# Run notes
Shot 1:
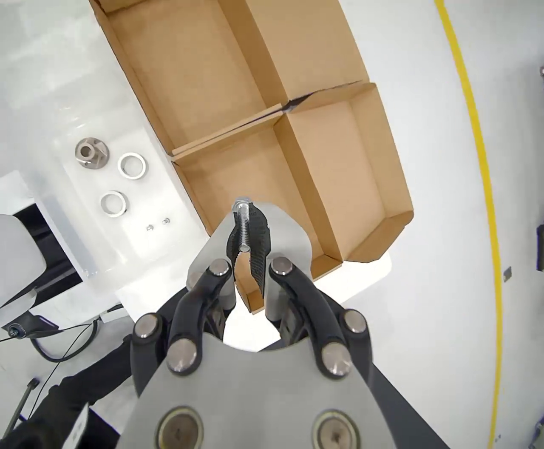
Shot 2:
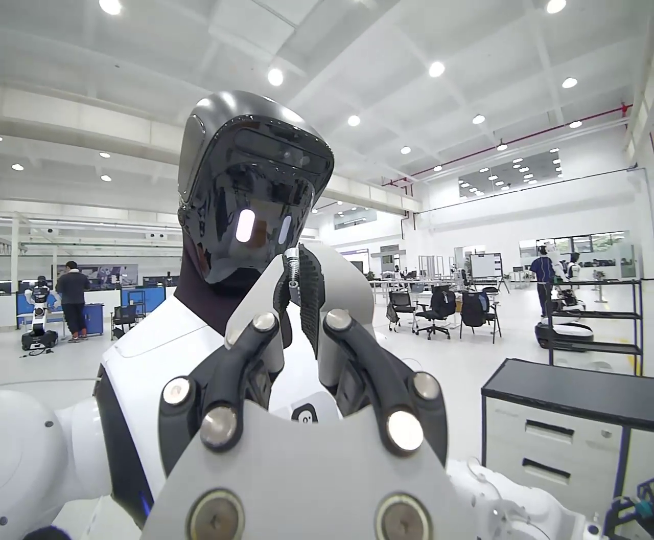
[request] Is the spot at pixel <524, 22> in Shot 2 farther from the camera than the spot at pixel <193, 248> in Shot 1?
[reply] Yes
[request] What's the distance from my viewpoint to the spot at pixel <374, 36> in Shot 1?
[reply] 114.3 cm
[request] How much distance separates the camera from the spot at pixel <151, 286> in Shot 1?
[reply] 41.7 cm
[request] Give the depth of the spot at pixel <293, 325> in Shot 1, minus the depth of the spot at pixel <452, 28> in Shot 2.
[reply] -273.7 cm
